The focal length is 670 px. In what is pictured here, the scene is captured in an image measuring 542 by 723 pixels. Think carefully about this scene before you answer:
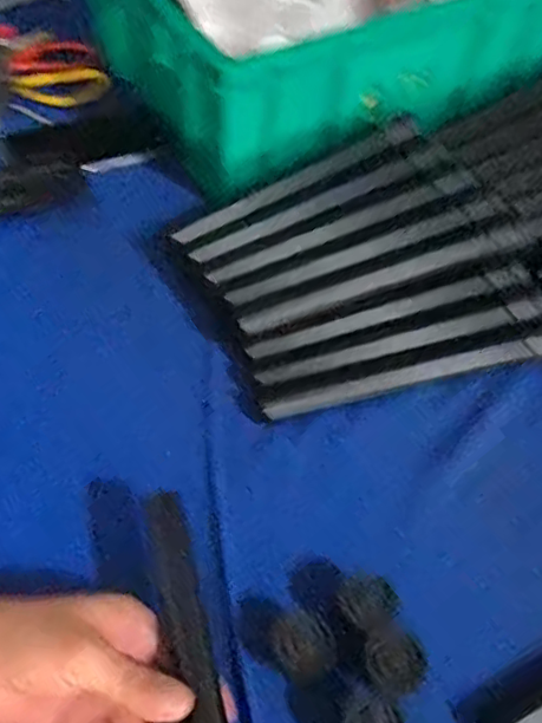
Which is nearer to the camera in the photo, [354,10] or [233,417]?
[233,417]

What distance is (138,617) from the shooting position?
359mm

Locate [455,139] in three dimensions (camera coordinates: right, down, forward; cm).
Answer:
(16.8, -20.2, 62.4)

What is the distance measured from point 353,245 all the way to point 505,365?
0.501ft

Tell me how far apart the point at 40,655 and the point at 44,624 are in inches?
0.56

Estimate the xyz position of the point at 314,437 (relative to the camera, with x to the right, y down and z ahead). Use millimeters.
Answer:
(31, 55, 482)

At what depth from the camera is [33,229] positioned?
58.2cm

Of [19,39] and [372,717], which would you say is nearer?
[372,717]

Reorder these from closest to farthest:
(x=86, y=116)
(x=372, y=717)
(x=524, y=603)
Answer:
(x=372, y=717) < (x=524, y=603) < (x=86, y=116)

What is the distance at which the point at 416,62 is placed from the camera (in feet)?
1.981

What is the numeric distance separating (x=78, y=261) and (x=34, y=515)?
228 millimetres

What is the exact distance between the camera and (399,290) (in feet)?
1.760

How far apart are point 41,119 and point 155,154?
13.0cm

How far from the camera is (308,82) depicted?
548 mm

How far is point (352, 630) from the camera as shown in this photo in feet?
1.245

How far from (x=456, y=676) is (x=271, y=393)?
22.1 centimetres

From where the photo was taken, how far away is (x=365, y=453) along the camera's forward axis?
1.575 feet

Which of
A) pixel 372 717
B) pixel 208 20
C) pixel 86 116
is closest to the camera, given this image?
pixel 372 717

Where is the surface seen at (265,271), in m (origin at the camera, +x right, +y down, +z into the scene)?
(-0.005, -0.071, 0.532)

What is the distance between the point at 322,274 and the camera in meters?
0.531

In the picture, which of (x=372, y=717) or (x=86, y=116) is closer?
(x=372, y=717)

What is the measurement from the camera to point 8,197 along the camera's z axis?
23.41 inches

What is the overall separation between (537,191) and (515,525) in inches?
11.91
